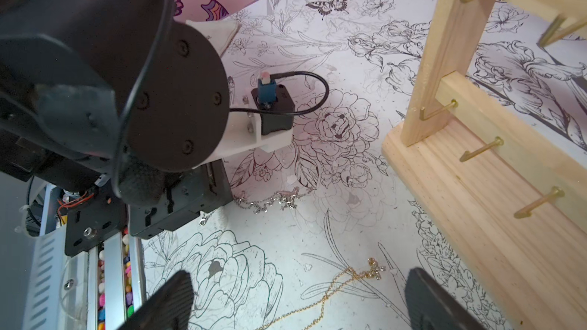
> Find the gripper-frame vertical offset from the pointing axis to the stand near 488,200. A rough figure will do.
Down: 55 millimetres.
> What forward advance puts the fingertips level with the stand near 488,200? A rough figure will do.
114 millimetres.
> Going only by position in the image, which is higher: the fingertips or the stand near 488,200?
The stand near 488,200.
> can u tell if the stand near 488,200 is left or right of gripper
Right.
